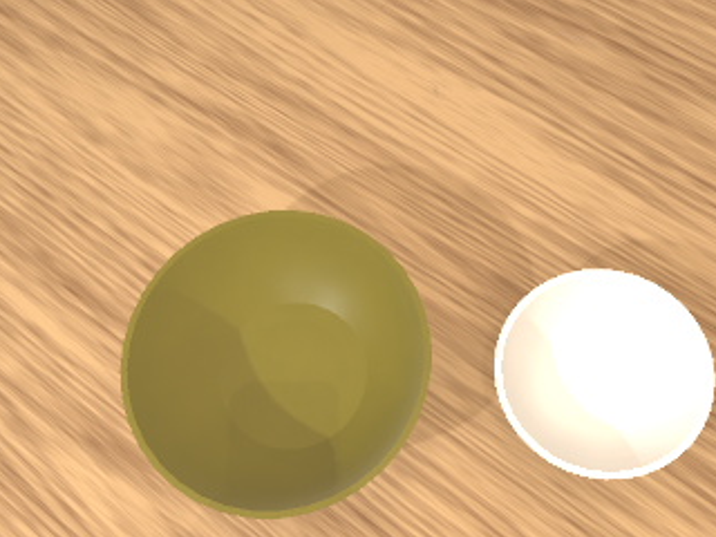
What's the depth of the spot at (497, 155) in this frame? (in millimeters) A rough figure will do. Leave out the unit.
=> 349
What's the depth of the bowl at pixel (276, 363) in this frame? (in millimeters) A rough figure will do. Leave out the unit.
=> 319
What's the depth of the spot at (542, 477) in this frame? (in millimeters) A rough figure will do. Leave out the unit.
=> 289
